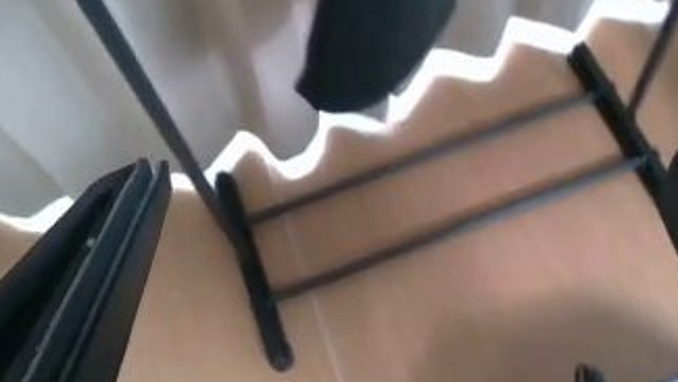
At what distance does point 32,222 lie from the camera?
1.40 m

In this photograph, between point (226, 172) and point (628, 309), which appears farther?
point (226, 172)

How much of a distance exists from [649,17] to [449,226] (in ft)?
2.12

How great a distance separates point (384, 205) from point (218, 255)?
0.33 meters

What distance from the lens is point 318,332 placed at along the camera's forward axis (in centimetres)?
121.3

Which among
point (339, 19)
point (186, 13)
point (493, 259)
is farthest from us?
point (493, 259)

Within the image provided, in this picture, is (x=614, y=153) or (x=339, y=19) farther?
(x=614, y=153)

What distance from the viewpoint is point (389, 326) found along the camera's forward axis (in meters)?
1.20

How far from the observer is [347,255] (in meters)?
1.27

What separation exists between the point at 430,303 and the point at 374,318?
4.07 inches

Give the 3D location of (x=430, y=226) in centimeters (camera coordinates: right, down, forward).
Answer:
(17.2, 6.6, 127.7)

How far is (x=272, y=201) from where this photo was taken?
4.398 ft

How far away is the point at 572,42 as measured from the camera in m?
1.41

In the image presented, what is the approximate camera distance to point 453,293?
121.3 cm

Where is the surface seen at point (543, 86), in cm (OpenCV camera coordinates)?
(41.6, -21.3, 138.3)

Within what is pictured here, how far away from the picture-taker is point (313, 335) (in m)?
1.21

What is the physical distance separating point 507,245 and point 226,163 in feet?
1.88

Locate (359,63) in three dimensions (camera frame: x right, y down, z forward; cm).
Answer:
(1.8, -10.7, 57.8)

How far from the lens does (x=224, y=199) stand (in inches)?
52.14

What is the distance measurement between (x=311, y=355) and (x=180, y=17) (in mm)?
601

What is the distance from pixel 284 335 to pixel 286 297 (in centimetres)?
6.7

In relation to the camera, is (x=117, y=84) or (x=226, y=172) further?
(x=226, y=172)

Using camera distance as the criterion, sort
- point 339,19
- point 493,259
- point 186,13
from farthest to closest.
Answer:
point 493,259 → point 186,13 → point 339,19
